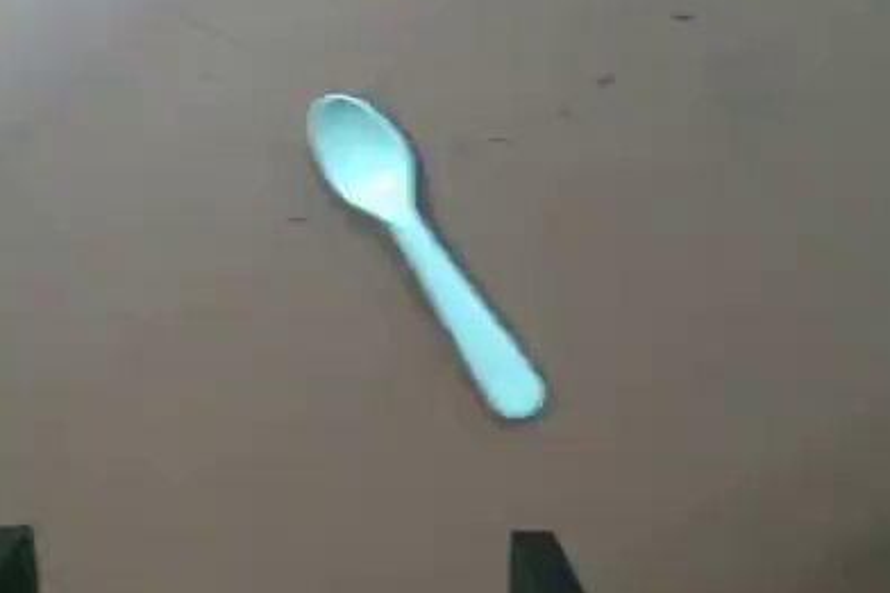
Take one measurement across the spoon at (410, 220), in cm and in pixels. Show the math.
True size ≈ 15.7 cm
Edges: (321, 98), (544, 404)
Size in pixels = √((544 − 321)² + (404 − 98)²) = 379 px
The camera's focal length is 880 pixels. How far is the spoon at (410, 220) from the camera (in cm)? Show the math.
Distance = focal length × true size / size in pixels = 880 × 15.7 / 379 = 36.5 cm
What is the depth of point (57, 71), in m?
0.367
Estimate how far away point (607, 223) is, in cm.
35.1
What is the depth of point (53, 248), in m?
0.385
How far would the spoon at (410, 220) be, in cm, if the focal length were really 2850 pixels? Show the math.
Distance = focal length × true size / size in pixels = 2850 × 15.7 / 379 = 118.1 cm
